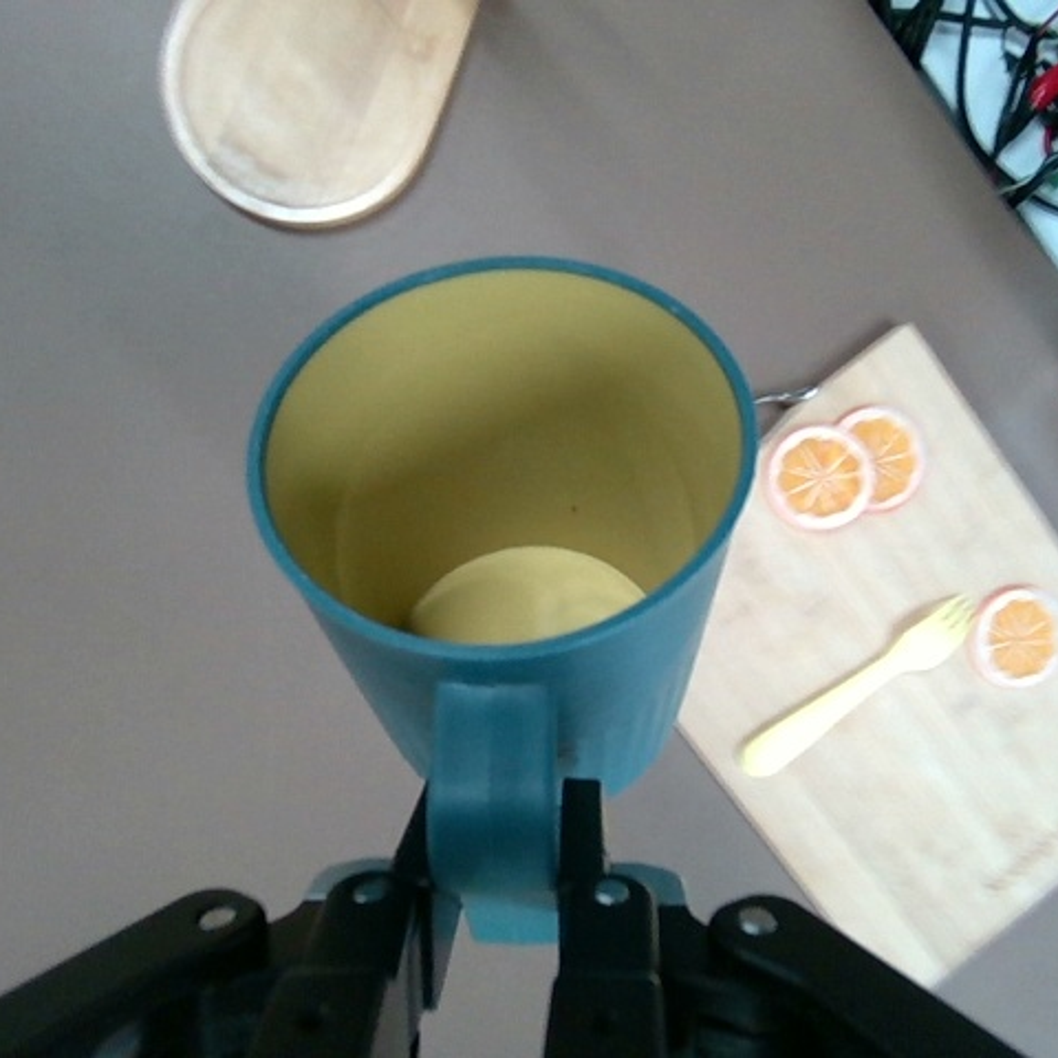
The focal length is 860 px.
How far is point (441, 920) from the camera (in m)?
0.13
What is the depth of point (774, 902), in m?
0.11
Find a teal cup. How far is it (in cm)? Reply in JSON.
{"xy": [514, 596], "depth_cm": 22.4}
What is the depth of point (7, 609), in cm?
44.9
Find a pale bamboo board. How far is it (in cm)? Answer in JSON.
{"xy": [955, 728], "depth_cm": 50.0}
